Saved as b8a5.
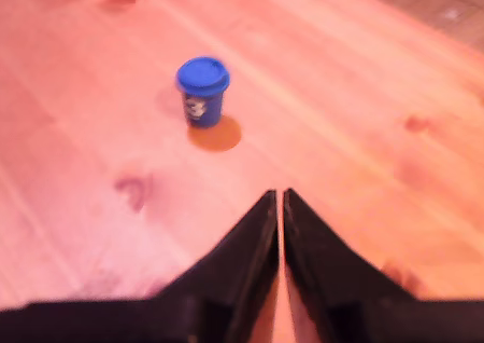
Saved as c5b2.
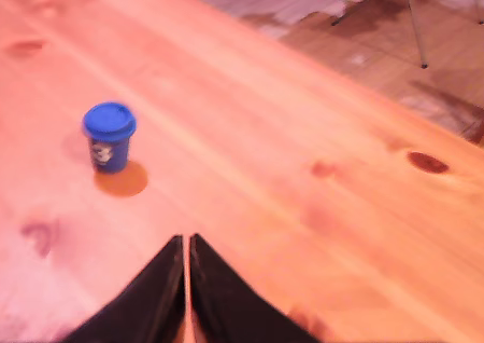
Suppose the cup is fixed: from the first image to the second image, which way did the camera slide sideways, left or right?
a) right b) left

a

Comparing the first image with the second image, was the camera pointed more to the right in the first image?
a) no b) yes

a

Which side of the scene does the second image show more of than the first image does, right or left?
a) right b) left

a

